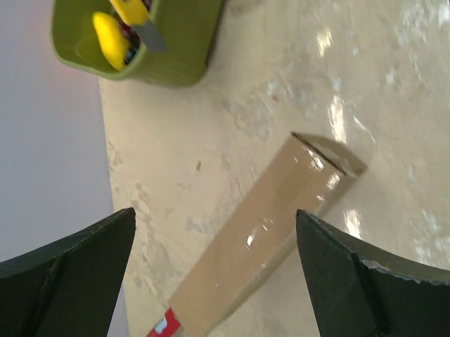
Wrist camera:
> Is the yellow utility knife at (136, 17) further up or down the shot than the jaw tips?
up
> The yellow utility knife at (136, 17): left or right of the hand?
left
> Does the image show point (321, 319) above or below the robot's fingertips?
below
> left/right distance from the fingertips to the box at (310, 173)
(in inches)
3.1 inches right
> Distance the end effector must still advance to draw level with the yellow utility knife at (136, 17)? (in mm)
159 millimetres
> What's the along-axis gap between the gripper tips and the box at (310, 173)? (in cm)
7.5 centimetres
